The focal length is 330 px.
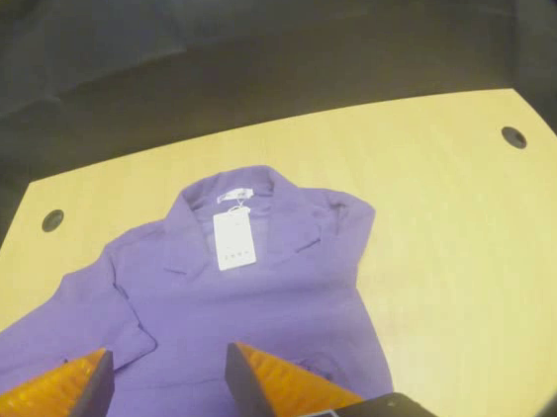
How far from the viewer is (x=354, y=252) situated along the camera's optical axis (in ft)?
1.104

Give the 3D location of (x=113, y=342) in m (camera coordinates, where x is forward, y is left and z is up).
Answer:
(0.316, 0.186, -0.190)

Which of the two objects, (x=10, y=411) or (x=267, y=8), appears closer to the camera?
(x=10, y=411)

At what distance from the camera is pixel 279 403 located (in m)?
0.093

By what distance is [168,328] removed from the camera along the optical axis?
33.3cm

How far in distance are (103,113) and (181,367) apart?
1.682ft

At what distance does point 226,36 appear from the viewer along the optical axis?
41.7 centimetres

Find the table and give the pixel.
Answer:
(472, 241)

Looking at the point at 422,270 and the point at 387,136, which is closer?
the point at 422,270

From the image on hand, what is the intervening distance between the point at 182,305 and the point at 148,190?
0.866 ft

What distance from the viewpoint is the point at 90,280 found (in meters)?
0.385

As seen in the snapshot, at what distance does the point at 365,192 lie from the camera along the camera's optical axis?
43.9cm

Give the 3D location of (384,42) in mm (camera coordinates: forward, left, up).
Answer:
(452, -210, 301)

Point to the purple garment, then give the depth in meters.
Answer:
(215, 320), 0.332 meters

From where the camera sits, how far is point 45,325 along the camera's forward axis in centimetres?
34.3

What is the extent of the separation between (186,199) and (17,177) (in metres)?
0.586

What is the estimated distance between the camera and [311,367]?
0.902ft

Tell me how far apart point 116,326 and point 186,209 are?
20.1 cm

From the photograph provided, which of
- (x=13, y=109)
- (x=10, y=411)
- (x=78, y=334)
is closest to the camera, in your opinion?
(x=10, y=411)
